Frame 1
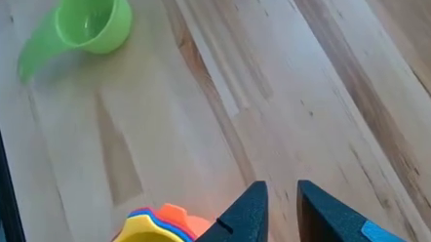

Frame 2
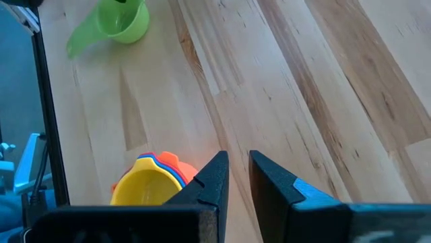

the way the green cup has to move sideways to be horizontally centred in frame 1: right.
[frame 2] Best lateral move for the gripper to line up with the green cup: left.
